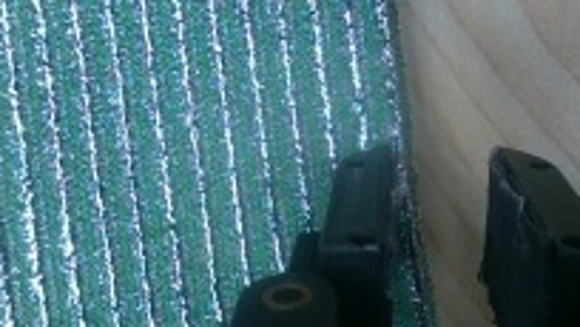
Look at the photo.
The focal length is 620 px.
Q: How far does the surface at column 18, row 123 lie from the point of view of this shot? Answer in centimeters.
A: 11.3
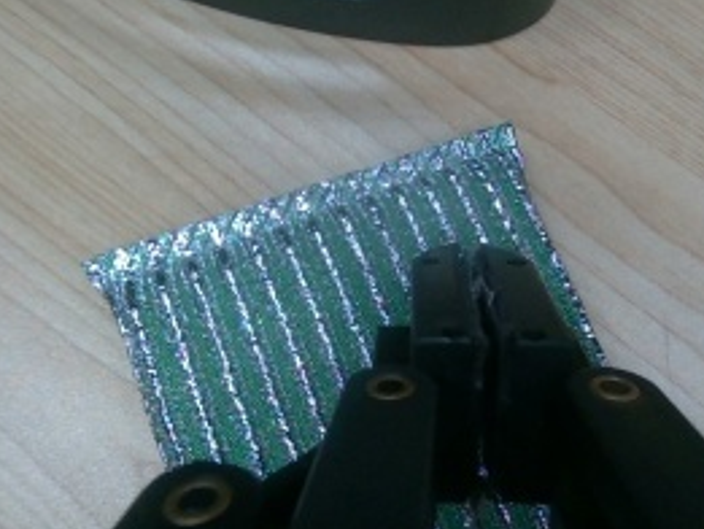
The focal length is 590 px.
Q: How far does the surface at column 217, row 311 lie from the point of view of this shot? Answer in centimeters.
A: 12.9
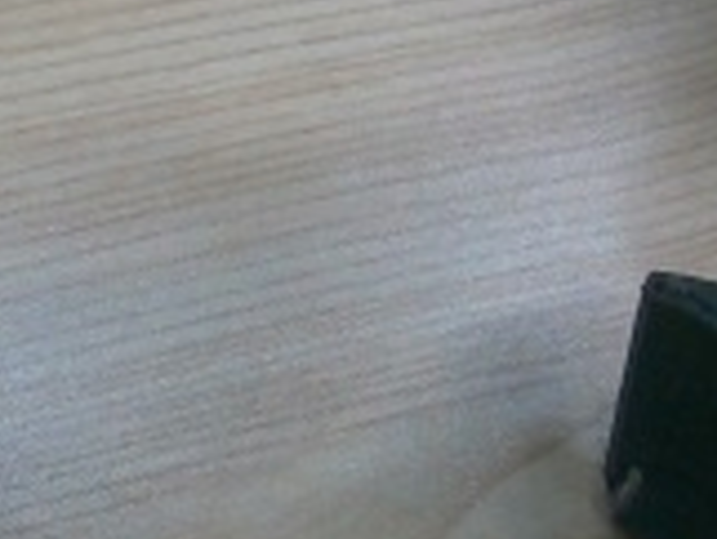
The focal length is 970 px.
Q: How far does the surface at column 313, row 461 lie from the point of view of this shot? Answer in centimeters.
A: 13.4
